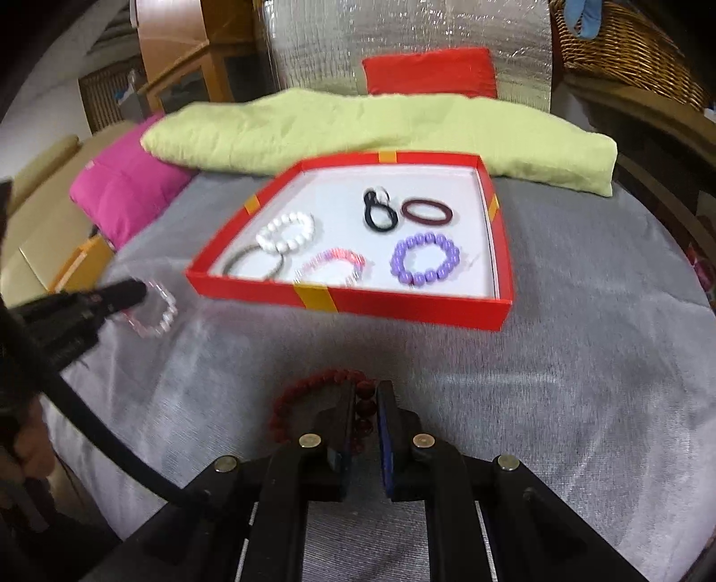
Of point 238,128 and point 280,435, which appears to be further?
point 238,128

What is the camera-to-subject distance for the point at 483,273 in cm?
19.7

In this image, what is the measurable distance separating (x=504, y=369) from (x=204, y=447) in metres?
0.19

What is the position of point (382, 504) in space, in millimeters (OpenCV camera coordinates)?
(10, 93, 112)

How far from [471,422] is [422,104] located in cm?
46.1

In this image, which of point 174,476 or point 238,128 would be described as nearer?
point 174,476

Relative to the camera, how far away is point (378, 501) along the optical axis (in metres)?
0.11

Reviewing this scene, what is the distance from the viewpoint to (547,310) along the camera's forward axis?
171 millimetres

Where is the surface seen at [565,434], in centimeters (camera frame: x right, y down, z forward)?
(11.5, 6.8, 11.4)

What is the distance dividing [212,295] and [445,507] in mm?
242

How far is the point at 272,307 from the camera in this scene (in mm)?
206

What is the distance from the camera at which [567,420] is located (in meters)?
0.12

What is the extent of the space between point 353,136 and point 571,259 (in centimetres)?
33.0

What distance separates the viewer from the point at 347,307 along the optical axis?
0.607 feet

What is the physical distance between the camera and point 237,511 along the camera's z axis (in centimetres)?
5.2

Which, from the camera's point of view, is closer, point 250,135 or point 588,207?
point 588,207

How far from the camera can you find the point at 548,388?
135 mm

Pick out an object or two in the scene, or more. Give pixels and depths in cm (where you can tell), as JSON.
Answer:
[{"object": "grey cloth", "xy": [560, 403], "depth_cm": 12.7}, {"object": "dark red bead bracelet", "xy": [313, 385]}]
